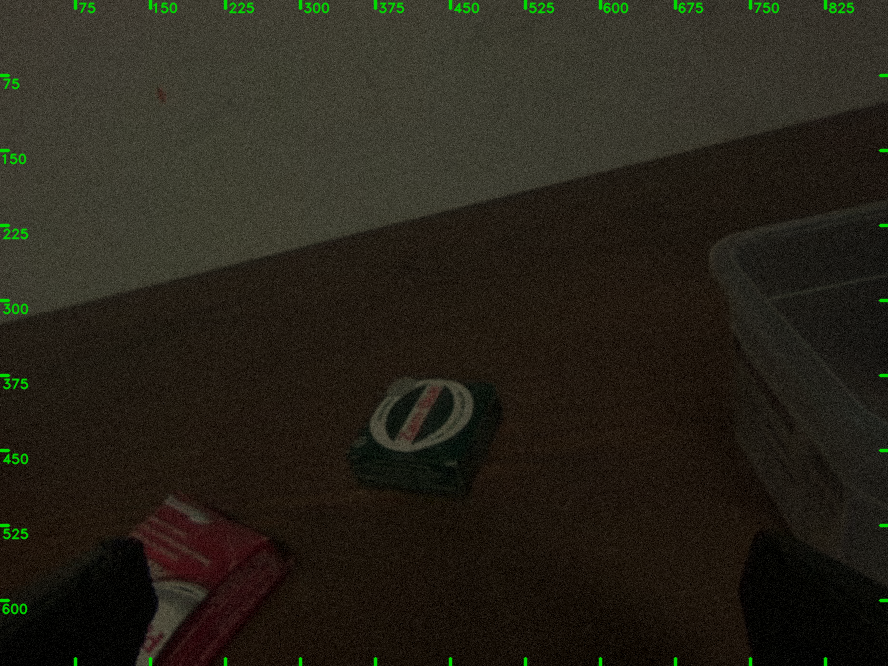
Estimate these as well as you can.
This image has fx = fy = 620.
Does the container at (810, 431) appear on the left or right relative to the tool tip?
right
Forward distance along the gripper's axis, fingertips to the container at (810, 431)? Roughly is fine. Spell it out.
nine centimetres
